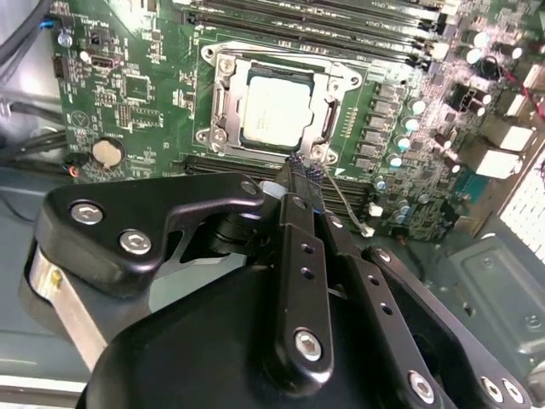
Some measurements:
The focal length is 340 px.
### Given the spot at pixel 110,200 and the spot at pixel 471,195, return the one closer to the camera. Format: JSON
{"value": "spot at pixel 110,200"}

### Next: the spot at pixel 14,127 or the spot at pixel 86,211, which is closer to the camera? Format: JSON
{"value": "spot at pixel 86,211"}

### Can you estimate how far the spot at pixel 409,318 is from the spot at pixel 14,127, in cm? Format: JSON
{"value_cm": 29.4}

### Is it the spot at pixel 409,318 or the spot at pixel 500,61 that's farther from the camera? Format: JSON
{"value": "spot at pixel 500,61"}

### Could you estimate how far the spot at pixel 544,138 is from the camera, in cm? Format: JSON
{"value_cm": 20.3}

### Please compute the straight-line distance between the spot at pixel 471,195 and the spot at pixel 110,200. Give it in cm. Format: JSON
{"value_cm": 25.9}

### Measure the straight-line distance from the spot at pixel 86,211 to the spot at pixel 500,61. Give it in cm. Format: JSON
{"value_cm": 24.5}

